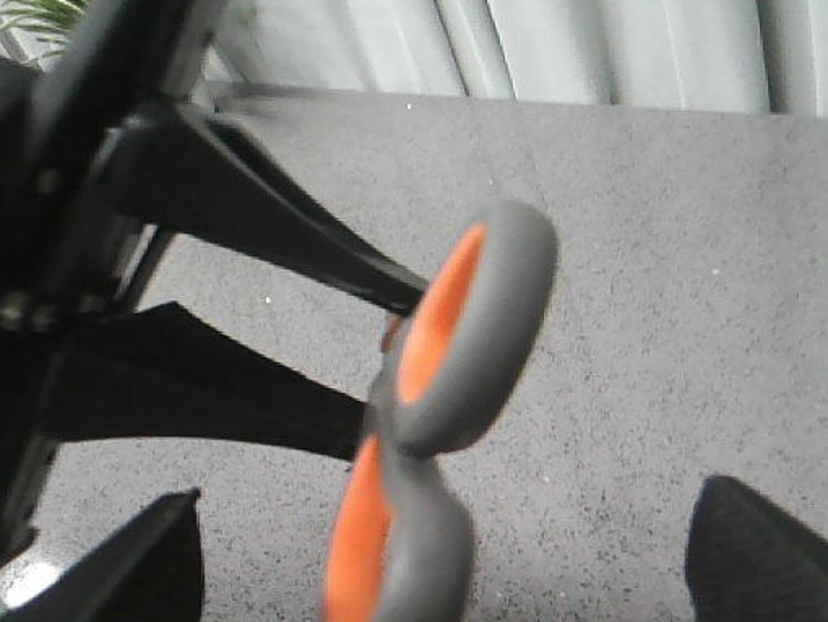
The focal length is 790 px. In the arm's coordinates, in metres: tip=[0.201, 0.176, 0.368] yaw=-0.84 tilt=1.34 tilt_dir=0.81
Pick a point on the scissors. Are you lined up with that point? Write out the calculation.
Scissors: pixel (411, 554)
Where the gripper would land, going straight down: (454, 541)
Offset right in the picture ≈ -0.002 m
Offset up in the picture ≈ -0.011 m
Picture right, in the arm's axes = (cos(yaw), sin(yaw)) = (cos(-0.84), sin(-0.84)) = (0.667, -0.745)
Picture up, in the arm's axes = (-sin(yaw), cos(yaw)) = (0.745, 0.667)
Move = offset right × picture right + offset up × picture up = -0.002 × (0.667, -0.745) + (-0.011) × (0.745, 0.667) = (-0.010, -0.006) m
Goal = tip + move = (0.201, 0.176) + (-0.010, -0.006) = (0.191, 0.170) m
Distance to move = √((-0.010)² + (-0.006)²) = 0.012 m
Lined up (within 0.02 m)? 0.012 < 0.02, so yes
